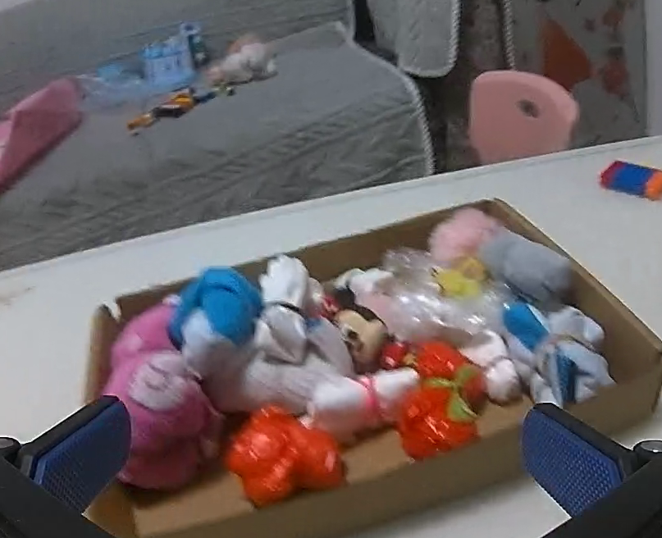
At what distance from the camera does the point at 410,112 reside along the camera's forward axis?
121.6cm

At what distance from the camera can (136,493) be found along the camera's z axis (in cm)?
33.8

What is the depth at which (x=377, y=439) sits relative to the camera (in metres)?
0.345

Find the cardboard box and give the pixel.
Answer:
[619,365]

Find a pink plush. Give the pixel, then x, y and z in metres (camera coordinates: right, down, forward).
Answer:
(162, 408), at (-0.089, 0.073, 0.310)

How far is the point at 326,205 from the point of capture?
63.2 cm

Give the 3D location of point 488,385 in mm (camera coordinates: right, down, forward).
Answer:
(94, 70, 354)

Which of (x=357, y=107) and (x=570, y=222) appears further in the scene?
(x=357, y=107)

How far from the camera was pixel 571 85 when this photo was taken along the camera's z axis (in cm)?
146.1

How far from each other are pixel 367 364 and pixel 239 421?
8.8cm

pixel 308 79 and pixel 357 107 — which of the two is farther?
pixel 308 79

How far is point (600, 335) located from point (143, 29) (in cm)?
157.0

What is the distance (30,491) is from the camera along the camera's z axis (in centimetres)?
8.2

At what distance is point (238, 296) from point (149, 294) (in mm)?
126

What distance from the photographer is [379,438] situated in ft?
1.133

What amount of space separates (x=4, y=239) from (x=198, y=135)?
48.9 cm

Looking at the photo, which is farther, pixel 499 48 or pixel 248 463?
pixel 499 48

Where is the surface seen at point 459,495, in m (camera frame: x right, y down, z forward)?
(0.068, 0.120, 0.306)

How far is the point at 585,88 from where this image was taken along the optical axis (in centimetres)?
147.2
